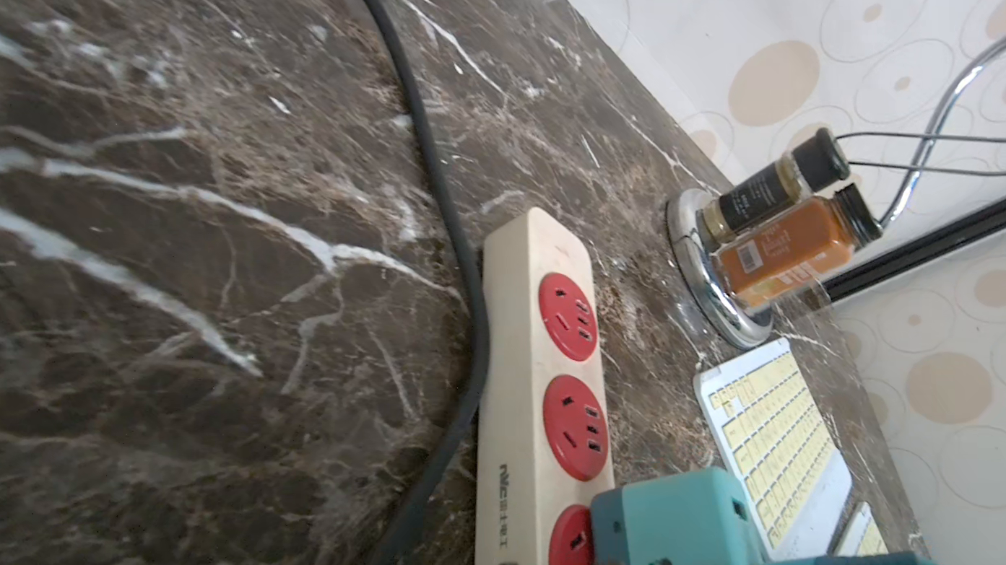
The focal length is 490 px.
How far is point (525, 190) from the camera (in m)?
0.276
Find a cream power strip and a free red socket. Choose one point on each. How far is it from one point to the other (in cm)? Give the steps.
Cream power strip: at (544, 433), depth: about 16.3 cm
Free red socket: at (569, 316), depth: about 20.2 cm
Difference in the image plane: about 3.8 cm
Depth difference = 20.2 - 16.3 = 3.9 cm
Distance = sqrt(difference in the image plane^2 + depth difference^2) = sqrt(3.8^2 + 3.9^2) = 5.4 cm
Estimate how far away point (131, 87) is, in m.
0.144
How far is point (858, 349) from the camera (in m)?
0.839
